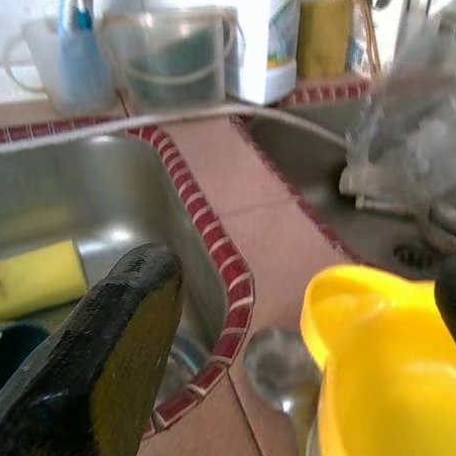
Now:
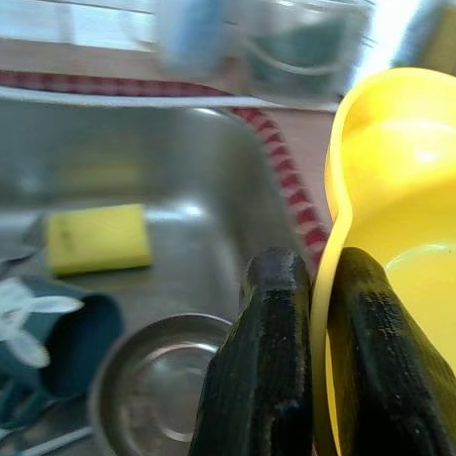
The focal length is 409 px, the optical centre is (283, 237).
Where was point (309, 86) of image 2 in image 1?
[193, 93]
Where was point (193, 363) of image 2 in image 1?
hidden
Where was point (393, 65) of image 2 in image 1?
[270, 57]
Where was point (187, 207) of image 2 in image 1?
[116, 233]
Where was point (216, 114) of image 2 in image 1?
[113, 139]
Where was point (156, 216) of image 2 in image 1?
[89, 248]
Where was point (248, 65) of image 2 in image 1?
[132, 87]
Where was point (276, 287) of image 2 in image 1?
on the gripper
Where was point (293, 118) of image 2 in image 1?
[186, 126]
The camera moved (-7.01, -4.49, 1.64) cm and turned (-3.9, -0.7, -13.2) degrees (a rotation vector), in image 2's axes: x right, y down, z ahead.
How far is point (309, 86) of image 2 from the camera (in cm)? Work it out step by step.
Match in image 1: (193, 93)
Lens distortion: small
With the camera's turn undone = (193, 93) rotated by (3.9, 0.7, 13.2) degrees = (235, 45)
Shift in x = 235 − 309 = -74 px
Pixels from centre = 235 − 283 = -48 px
Depth = (focal length × move right − pixels from centre × move ahead) / shift = (409 × (-7.01) − (-48) × 1.64) / (-74) = (-2867.09 − (-78.72)) / (-74) = -2788.37 / (-74) = 37.7 cm
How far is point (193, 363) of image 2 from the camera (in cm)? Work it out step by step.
Match in image 1: hidden, so can't triangulate
Depth by eye ≈ 34.6 cm
